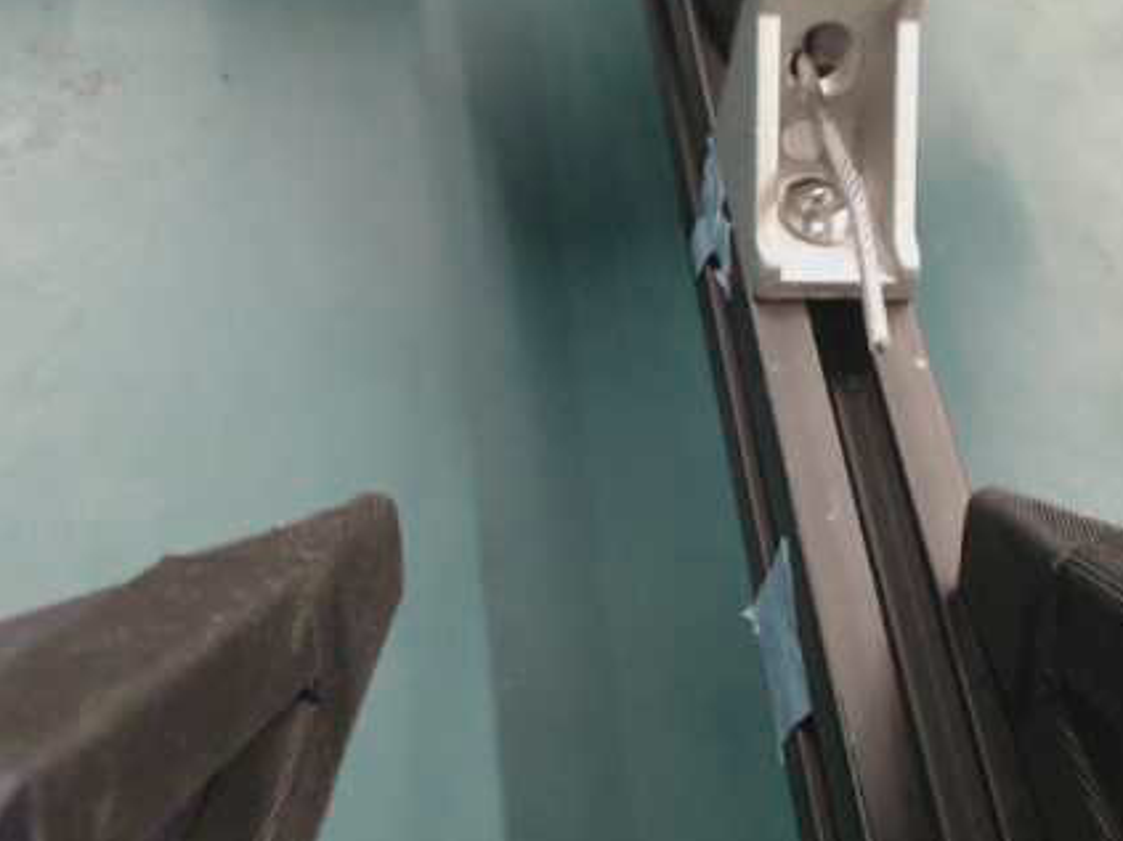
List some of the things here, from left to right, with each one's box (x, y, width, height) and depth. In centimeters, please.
- blue tape piece: [690, 138, 43, 154]; 20.6 cm
- blue tape piece: [746, 541, 66, 204]; 17.6 cm

